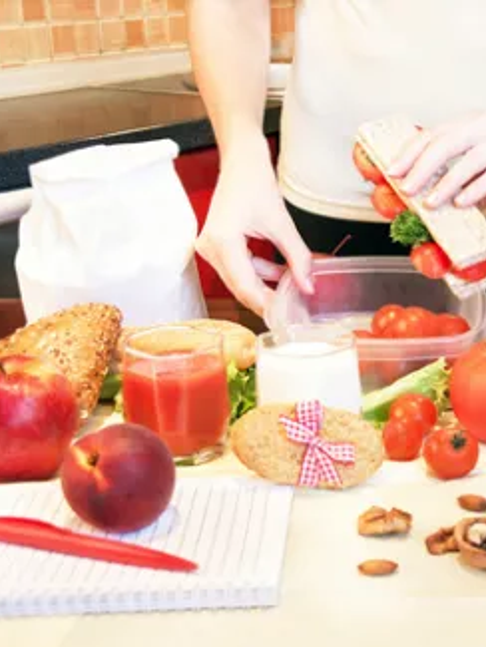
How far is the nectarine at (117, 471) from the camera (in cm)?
98.1
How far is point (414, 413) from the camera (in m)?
1.171
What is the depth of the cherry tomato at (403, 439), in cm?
114.6
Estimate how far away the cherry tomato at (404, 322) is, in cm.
133.0
